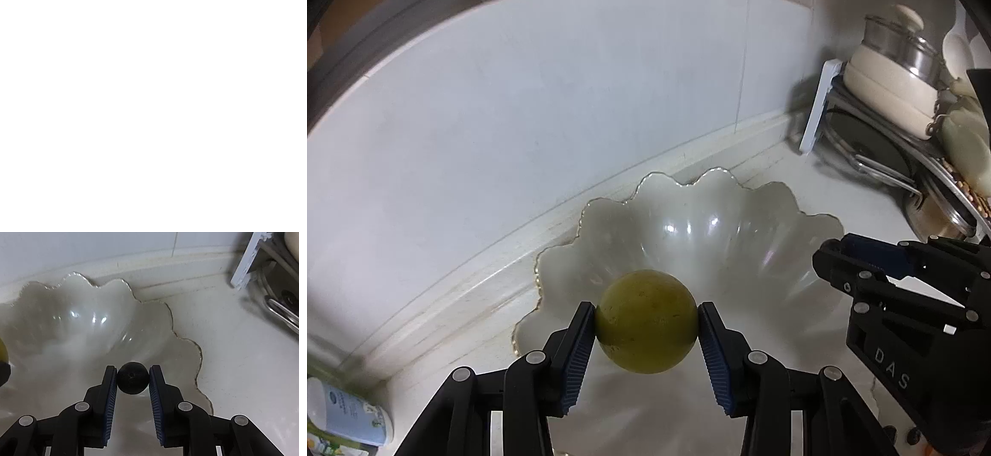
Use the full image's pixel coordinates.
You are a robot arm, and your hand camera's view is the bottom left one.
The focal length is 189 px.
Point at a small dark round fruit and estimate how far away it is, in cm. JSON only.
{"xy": [132, 378], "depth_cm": 11.4}
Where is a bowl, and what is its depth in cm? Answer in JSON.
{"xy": [69, 309], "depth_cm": 23.8}
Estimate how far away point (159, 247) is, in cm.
28.1
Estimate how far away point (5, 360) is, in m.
0.13
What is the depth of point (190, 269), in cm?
32.2
